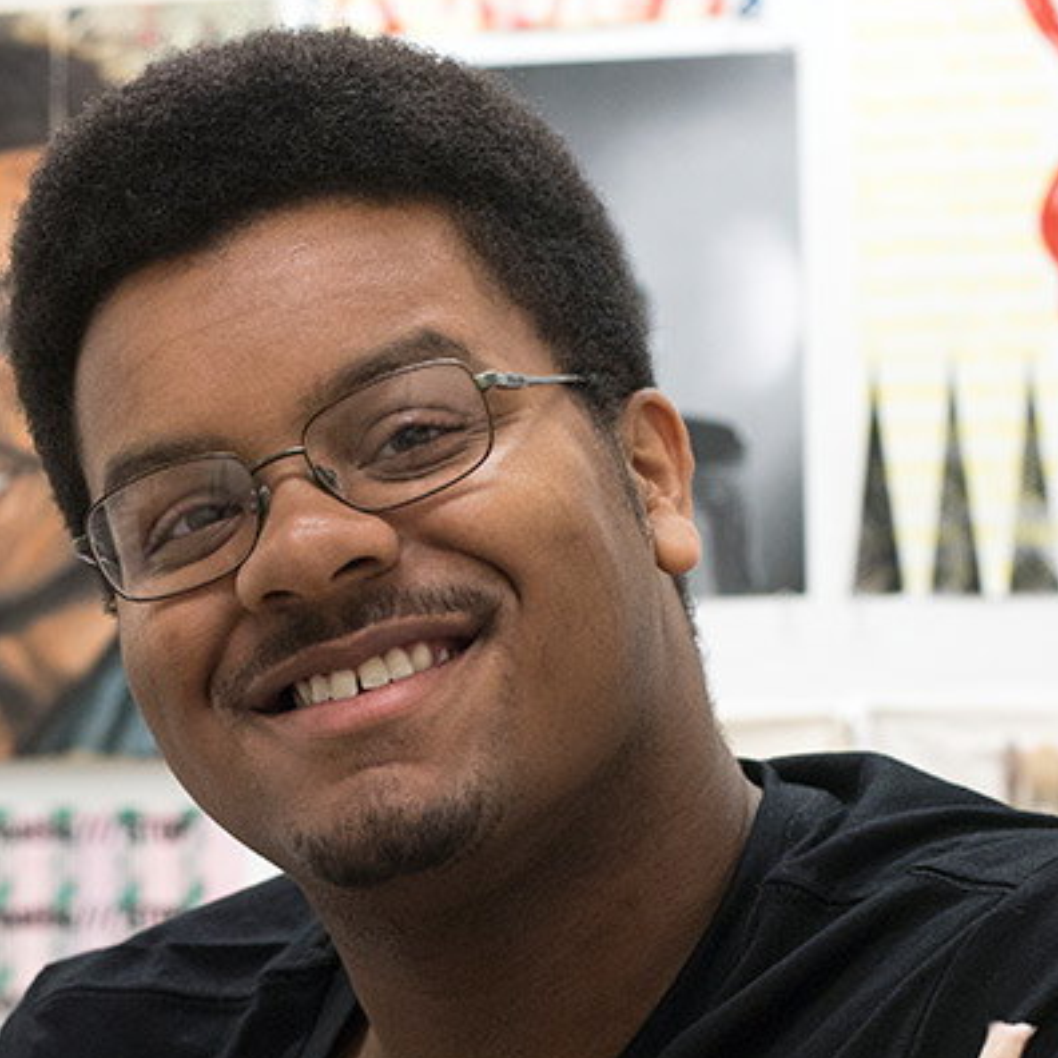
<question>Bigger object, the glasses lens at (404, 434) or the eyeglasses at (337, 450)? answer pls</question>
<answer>Between the glasses lens at (404, 434) and the eyeglasses at (337, 450), the one that would be longer end to end is the eyeglasses.</answer>
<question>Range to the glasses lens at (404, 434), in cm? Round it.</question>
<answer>The glasses lens at (404, 434) appears at a camera distance of 92 cm.</answer>
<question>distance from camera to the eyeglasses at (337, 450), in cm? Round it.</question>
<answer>The z-distance from the camera to the eyeglasses at (337, 450) is 92 cm.</answer>
